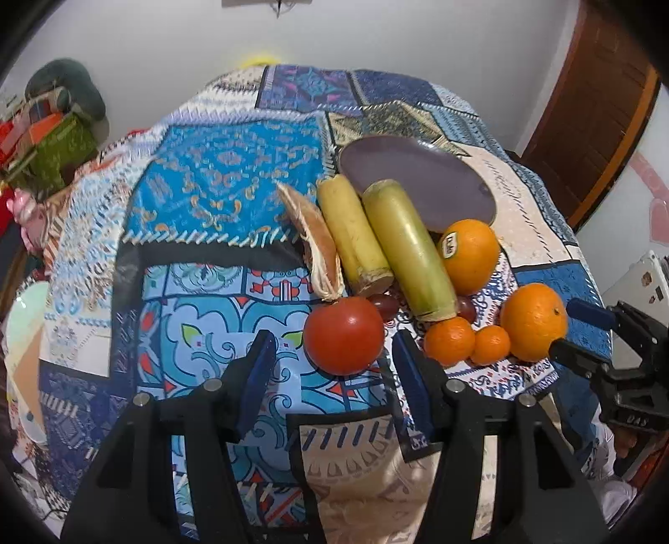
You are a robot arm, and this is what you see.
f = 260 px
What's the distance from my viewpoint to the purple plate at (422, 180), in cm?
28.9 cm
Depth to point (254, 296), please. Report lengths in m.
0.177 m
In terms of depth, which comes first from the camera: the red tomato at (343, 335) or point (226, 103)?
the red tomato at (343, 335)
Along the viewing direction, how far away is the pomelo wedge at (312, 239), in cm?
17.1 cm
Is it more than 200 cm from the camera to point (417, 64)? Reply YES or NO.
NO
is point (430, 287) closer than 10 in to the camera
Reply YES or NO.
YES
